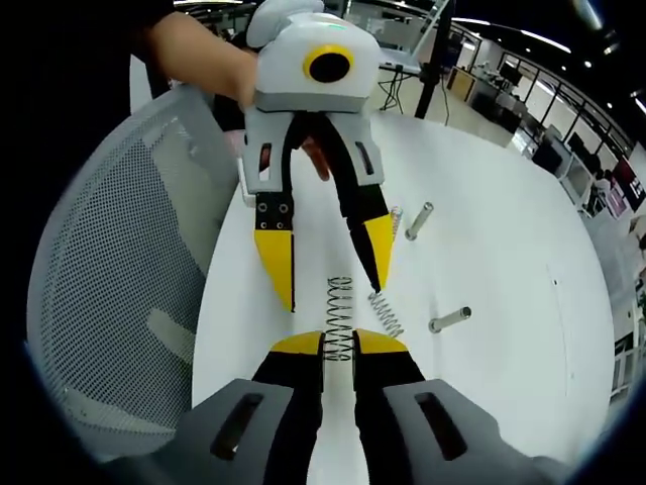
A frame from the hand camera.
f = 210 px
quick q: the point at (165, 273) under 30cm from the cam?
yes

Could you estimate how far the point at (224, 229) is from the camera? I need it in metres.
0.241m

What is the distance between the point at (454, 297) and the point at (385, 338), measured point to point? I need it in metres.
0.174m

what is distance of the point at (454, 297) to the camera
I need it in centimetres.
21.8cm

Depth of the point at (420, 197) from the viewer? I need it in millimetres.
305mm

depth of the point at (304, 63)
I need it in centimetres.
8.5cm

